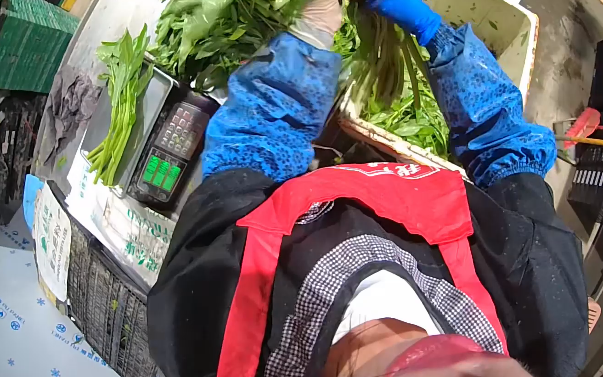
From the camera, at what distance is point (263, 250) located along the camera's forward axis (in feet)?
0.69

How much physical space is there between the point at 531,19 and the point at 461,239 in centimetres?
80.7

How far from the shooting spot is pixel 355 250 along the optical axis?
0.594ft

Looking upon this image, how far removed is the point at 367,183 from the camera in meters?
0.28

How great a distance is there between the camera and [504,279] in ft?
0.54

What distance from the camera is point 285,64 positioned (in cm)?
28.2

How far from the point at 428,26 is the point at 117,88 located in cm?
65.7

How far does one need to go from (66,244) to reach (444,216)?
1.19m

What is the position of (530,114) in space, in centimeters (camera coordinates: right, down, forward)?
(124.3, -38.6, 112.1)

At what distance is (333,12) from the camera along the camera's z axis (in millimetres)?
282

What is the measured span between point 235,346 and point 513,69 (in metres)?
0.92

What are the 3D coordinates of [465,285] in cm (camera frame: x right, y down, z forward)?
(12.1, 7.4, 17.5)

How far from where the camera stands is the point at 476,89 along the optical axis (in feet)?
0.87

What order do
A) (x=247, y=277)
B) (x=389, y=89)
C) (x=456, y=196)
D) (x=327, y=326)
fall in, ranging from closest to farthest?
1. (x=327, y=326)
2. (x=247, y=277)
3. (x=456, y=196)
4. (x=389, y=89)

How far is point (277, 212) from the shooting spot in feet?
0.86

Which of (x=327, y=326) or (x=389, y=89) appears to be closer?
(x=327, y=326)

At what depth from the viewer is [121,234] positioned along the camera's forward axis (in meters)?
0.77

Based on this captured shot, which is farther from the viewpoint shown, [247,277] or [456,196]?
[456,196]

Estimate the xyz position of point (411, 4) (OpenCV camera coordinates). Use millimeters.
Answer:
(135, -227, 276)

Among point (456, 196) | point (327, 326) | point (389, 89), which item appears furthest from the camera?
point (389, 89)

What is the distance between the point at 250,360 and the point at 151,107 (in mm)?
617

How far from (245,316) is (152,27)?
925mm
